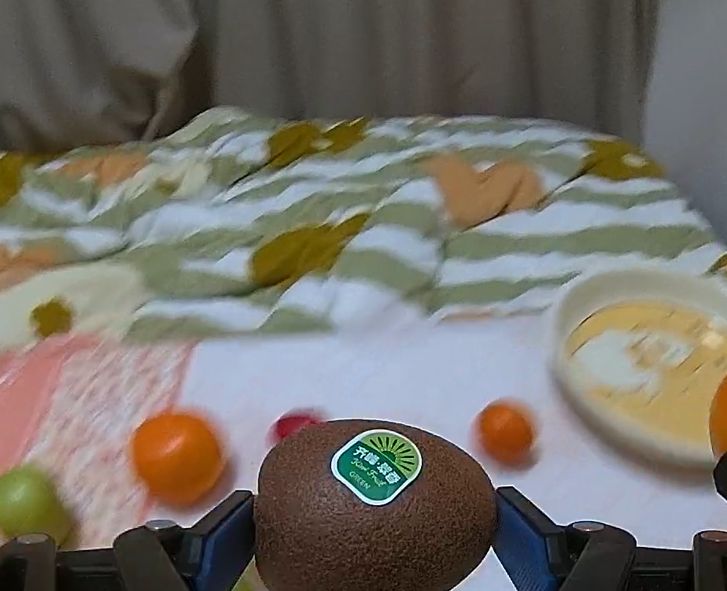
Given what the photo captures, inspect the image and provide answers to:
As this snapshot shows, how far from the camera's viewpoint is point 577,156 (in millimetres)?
1094

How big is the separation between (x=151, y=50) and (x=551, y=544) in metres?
1.364

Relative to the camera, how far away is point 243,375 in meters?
0.407

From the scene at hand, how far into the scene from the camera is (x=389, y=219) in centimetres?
86.0

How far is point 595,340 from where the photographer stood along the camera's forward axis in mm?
406

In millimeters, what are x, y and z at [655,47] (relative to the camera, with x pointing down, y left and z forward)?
(-625, -695, 1216)

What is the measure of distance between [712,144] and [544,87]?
53.3cm

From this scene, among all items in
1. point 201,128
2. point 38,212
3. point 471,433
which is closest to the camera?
point 471,433

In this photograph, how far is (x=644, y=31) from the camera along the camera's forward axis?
1.215 meters

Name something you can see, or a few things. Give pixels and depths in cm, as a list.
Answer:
- kiwi (374, 517): 12.0 cm

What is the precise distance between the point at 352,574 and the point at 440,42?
144.8 centimetres

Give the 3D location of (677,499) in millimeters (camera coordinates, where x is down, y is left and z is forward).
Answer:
(116, -186, 297)

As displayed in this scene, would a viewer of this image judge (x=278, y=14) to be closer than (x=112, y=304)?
No

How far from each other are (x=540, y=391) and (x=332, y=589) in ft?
0.945

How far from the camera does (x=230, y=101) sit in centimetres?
142.0

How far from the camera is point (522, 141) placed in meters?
1.209

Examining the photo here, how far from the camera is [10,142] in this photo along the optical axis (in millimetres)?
1298

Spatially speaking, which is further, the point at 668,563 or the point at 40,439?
the point at 40,439
